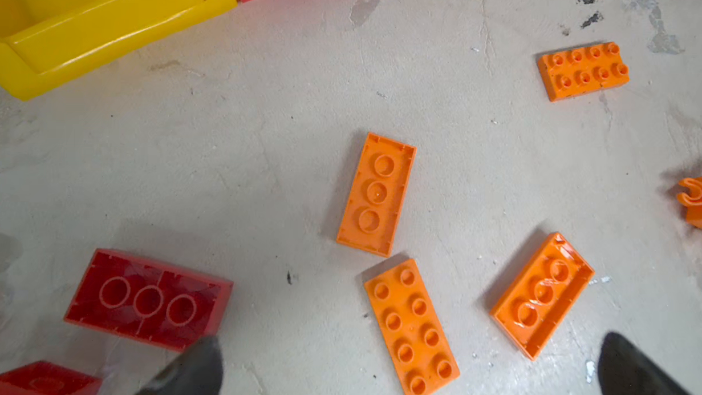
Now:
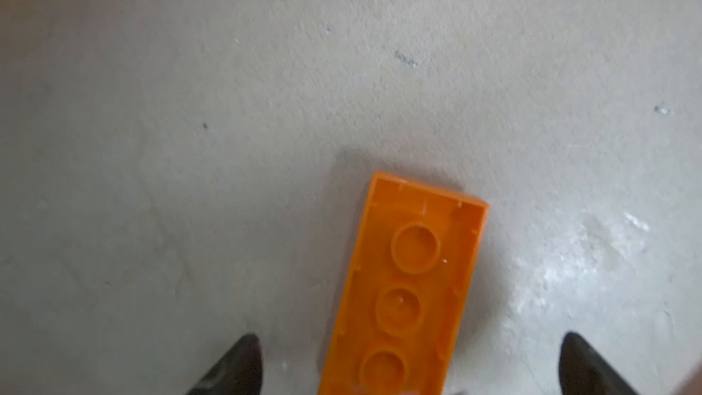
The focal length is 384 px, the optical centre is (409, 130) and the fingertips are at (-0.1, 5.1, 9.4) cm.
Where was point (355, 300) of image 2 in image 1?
[357, 186]
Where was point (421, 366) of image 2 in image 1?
[387, 219]
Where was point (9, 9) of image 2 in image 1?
[213, 66]
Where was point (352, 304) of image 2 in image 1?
[355, 188]
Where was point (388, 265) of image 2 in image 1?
[373, 172]
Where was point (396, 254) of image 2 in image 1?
[376, 168]
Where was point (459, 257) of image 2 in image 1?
[404, 170]
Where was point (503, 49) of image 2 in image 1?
[423, 93]
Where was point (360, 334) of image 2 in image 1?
[359, 202]
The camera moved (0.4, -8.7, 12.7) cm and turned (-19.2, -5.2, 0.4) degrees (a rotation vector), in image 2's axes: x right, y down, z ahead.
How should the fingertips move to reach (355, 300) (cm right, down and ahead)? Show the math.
In image 1: (357, 186)
Lens distortion: small
With the camera's turn undone = (357, 186) rotated by (19.2, 5.2, -0.4) degrees = (392, 56)
Shift in y = 56 - 300 = -244 px
Pixels from centre = 56 - 130 = -74 px
Depth = (focal length · move down - pixels from centre · move ahead) / shift = (384 · (-8.7) - (-74) · 12.7) / (-244) = (-3340.8 - (-939.8)) / (-244) = -2401 / (-244) = 9.8 cm
Right of the camera ≈ -1.4 cm
Down from the camera ≈ 4.1 cm
Offset = (right, down, depth) - fingertips = (-1.4, 4.1, 9.8) - (-0.1, 5.1, 9.4) = (-1.3, -1.0, 0.4) cm
Would closing now pinch that exact spot? maybe
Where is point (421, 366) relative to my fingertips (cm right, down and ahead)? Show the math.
In image 1: (387, 219)
Lens distortion: small
With the camera's turn undone = (387, 219) rotated by (19.2, 5.2, -0.4) degrees = (422, 89)
Shift in y = 89 - 366 = -277 px
Pixels from centre = 89 - 130 = -41 px
Depth = (focal length · move down - pixels from centre · move ahead) / shift = (384 · (-8.7) - (-41) · 12.7) / (-277) = (-3340.8 - (-520.7)) / (-277) = -2820.1 / (-277) = 10.2 cm
Right of the camera ≈ 0.3 cm
Down from the camera ≈ 5.9 cm
Offset = (right, down, depth) - fingertips = (0.3, 5.9, 10.2) - (-0.1, 5.1, 9.4) = (0.4, 0.8, 0.8) cm
Would closing now pinch that exact spot? maybe
